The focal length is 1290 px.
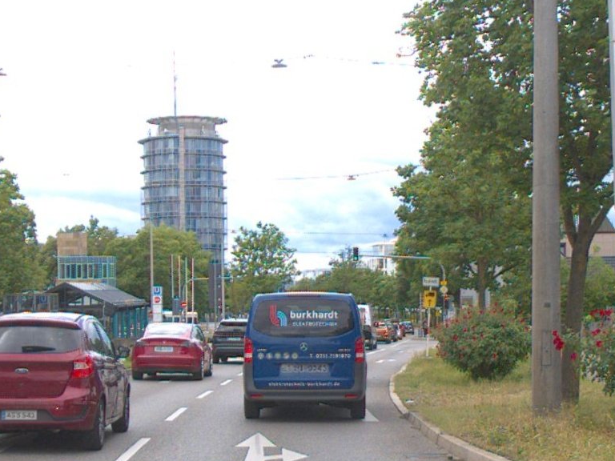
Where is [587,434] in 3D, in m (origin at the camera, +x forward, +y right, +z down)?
(14.45, 3.15, 2.19)

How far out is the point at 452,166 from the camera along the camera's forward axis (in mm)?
31623

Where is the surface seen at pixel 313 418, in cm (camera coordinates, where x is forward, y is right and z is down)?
(1971, 10, 274)

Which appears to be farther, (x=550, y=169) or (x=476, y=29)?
(x=476, y=29)

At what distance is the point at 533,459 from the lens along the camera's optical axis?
39.4 feet

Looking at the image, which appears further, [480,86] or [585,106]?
[480,86]

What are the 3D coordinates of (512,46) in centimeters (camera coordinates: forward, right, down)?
(1732, 272, -233)

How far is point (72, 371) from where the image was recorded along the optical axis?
13.6 metres

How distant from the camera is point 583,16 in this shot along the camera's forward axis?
17115 mm

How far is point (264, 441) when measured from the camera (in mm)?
15677

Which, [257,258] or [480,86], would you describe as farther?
[257,258]

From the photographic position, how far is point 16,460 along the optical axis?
44.4 feet

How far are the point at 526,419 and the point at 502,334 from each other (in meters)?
11.8

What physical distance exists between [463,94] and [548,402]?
4.92 meters

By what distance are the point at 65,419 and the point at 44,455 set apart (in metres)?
0.54

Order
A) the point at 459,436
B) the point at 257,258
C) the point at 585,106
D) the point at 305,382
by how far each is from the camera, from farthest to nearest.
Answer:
1. the point at 257,258
2. the point at 305,382
3. the point at 585,106
4. the point at 459,436

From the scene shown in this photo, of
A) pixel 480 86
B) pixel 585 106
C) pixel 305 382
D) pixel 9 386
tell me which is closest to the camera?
pixel 9 386

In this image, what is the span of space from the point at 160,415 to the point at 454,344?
994cm

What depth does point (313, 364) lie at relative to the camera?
18852 mm

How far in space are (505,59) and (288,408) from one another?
5693mm

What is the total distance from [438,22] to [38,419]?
8456 mm

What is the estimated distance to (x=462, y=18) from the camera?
19386mm

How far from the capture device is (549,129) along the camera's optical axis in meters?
16.5
